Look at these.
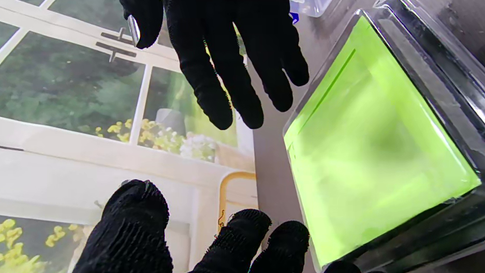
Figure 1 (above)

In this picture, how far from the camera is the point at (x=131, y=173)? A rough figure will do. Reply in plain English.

Close to 15 inches.

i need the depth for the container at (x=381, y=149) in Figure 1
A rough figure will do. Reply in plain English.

It's roughly 6 inches from the lens.

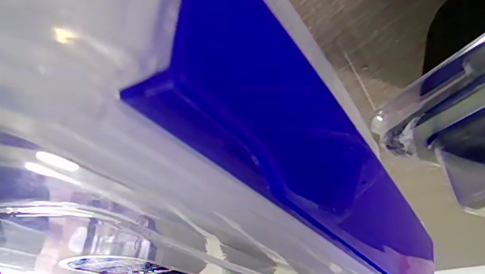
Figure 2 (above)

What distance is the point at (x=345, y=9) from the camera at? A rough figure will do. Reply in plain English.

I'd estimate 5 inches.

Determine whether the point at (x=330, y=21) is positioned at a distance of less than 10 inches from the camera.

yep

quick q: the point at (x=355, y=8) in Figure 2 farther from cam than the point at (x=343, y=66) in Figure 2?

nope

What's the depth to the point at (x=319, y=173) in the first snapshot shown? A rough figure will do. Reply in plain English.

Estimated at 8 inches.

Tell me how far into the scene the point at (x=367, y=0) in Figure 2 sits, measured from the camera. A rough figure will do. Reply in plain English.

Looks like 5 inches.

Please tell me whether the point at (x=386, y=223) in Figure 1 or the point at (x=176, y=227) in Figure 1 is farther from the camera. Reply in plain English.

The point at (x=176, y=227) in Figure 1, by depth.

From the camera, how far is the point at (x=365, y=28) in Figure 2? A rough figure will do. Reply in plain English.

Around 6 inches.

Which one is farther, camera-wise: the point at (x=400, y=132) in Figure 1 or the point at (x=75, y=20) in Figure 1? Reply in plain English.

I think the point at (x=75, y=20) in Figure 1.

